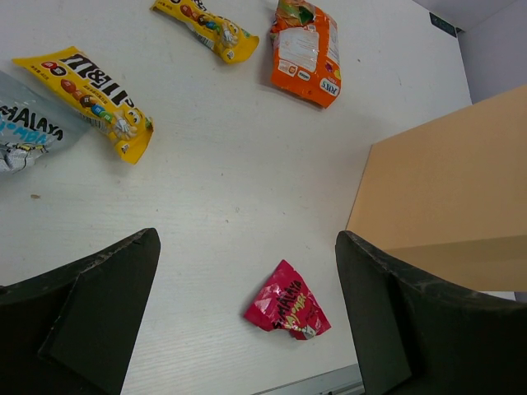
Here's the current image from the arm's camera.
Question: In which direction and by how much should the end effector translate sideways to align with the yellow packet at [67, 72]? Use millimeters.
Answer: left by 169 mm

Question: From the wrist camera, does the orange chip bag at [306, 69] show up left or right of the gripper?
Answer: right

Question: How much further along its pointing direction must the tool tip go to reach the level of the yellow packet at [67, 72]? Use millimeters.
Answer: 192 mm

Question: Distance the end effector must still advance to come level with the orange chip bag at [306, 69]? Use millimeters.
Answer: 342 mm

